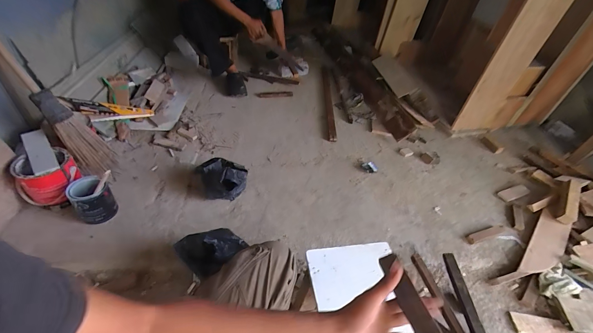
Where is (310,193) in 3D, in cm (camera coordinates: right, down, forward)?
(6.1, 11.2, 114.6)

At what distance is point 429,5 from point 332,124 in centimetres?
134.9

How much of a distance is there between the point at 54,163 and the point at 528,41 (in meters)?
2.011

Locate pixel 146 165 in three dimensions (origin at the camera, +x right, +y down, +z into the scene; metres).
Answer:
(-0.634, -0.004, 1.153)

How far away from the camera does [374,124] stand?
1576 millimetres

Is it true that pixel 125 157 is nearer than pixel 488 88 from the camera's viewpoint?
Yes

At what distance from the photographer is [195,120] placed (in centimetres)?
136.1

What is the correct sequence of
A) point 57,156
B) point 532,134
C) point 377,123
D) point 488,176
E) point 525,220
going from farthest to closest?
point 532,134 > point 377,123 > point 488,176 > point 525,220 > point 57,156

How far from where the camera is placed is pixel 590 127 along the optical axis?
1552 millimetres

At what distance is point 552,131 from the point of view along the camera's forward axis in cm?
167.8

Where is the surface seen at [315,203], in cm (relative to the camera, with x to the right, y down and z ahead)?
(7.7, 15.2, 112.8)

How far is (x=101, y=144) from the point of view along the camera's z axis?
1.000 meters

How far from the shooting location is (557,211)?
3.620 ft

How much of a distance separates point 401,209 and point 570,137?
4.403 feet

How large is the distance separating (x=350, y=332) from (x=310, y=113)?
1371 millimetres

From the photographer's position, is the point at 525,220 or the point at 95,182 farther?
the point at 525,220

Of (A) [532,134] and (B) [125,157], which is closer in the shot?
(B) [125,157]

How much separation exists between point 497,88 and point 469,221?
0.816 meters

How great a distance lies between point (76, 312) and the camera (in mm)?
253

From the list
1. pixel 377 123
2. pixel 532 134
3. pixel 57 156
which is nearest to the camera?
pixel 57 156

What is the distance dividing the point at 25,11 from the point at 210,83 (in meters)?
0.818

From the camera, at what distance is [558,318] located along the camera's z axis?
33.90 inches

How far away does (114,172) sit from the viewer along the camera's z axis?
3.417ft
